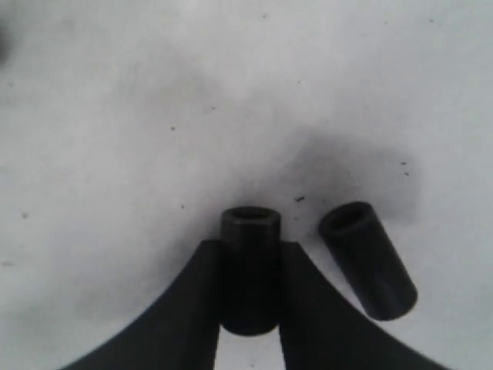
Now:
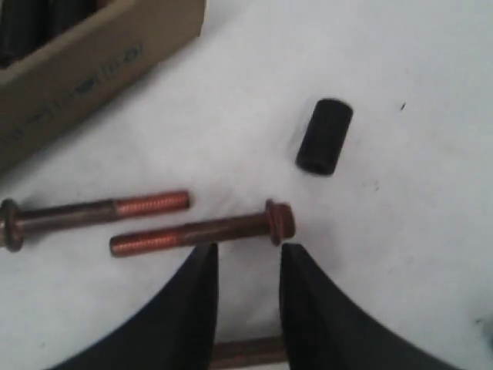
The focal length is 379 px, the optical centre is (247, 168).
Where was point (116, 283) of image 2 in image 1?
out of view
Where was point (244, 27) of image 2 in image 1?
out of view
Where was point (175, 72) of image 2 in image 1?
out of view
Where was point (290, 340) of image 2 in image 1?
on the gripper
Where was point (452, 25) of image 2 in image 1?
out of view
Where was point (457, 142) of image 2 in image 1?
out of view
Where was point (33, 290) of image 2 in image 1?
out of view
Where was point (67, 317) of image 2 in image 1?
out of view
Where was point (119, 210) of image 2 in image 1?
out of view
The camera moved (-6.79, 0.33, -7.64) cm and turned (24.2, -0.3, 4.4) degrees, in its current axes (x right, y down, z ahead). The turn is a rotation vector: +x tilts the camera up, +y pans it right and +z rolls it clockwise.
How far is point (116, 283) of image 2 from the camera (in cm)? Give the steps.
Same point in image 1: out of view, so can't triangulate
Depth by eye ≈ 15.6 cm
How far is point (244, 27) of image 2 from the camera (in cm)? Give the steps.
Same point in image 1: out of view, so can't triangulate
Depth by eye ≈ 19.3 cm
